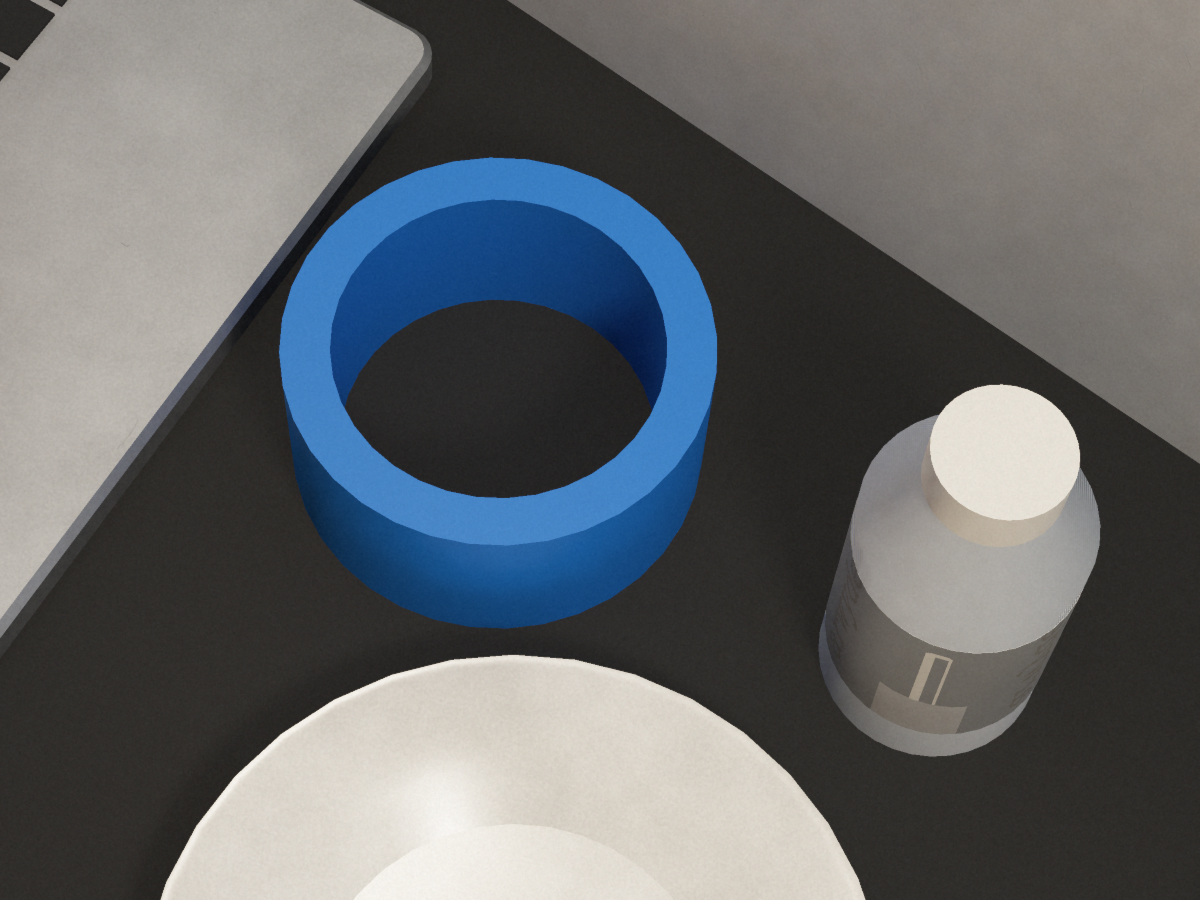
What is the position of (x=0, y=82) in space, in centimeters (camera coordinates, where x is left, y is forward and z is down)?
(14.9, 70.4, -9.2)

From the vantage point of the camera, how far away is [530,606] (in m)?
0.648

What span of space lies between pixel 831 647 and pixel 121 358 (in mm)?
182

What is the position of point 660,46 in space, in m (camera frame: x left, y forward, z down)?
(-0.015, 0.701, -0.100)

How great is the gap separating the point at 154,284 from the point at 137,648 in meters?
0.090

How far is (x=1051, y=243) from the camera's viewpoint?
65.3 centimetres

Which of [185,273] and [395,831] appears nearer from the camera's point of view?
[395,831]

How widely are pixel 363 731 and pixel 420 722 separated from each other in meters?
0.013

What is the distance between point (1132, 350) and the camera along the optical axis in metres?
0.665

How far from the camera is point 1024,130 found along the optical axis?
0.626 meters

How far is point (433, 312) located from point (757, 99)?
9.5 cm

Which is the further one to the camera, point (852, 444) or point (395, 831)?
point (852, 444)

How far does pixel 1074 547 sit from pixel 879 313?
13.3cm

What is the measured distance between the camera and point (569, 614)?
0.659 metres

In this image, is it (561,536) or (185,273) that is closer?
(561,536)

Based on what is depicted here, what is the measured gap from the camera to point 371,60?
71.0cm

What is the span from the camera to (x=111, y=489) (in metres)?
0.659

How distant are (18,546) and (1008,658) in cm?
22.7

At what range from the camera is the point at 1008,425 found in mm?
564

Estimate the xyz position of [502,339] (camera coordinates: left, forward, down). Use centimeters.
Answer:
(2.4, 69.1, -2.7)

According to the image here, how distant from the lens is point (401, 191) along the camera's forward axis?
0.652m
